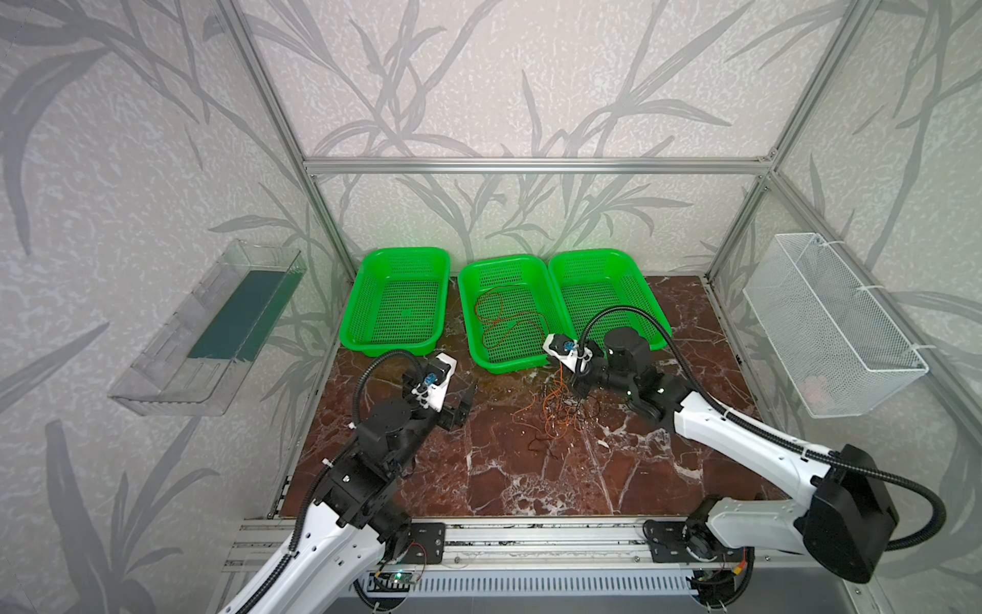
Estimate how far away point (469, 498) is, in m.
0.811
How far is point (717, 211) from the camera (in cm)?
110.8
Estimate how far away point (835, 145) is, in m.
0.808
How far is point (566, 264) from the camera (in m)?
1.174
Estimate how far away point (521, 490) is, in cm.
82.4
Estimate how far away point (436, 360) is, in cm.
59.2
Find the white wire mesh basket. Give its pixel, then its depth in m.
(835, 362), 0.781 m
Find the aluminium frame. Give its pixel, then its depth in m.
(767, 166), 0.959 m
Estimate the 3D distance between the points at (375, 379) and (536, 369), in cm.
43.0
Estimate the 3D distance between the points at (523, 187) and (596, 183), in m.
0.202
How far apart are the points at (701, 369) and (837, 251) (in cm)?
41.0
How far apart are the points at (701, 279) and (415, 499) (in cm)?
107.2
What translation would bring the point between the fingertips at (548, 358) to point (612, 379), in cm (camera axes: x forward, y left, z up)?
-12.6, -10.2, -2.0
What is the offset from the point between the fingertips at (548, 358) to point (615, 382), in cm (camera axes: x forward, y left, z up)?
-13.0, -10.6, -2.5
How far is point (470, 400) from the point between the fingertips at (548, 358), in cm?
20.9
